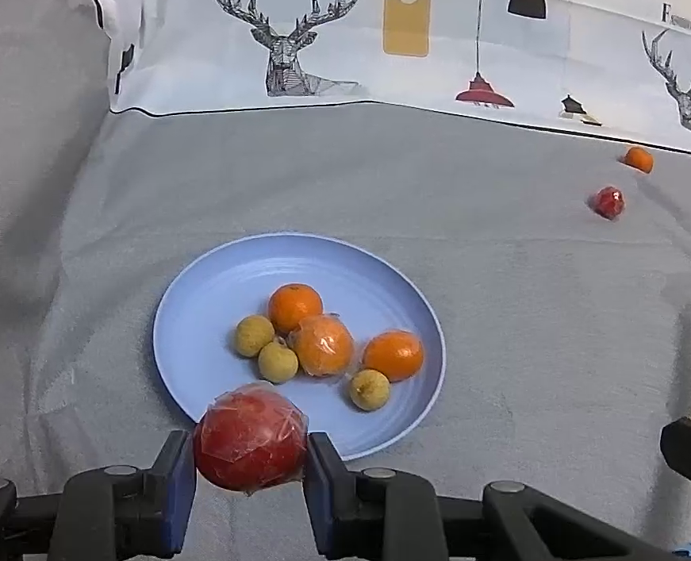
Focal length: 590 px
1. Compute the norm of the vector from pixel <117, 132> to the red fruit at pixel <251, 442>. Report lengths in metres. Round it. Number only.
0.52
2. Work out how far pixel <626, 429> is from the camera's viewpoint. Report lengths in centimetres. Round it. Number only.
40
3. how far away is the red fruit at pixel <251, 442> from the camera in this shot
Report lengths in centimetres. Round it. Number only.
14
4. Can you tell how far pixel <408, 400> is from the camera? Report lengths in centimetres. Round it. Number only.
39
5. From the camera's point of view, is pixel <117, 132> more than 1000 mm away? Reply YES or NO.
NO.
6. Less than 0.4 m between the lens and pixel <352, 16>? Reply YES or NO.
NO.
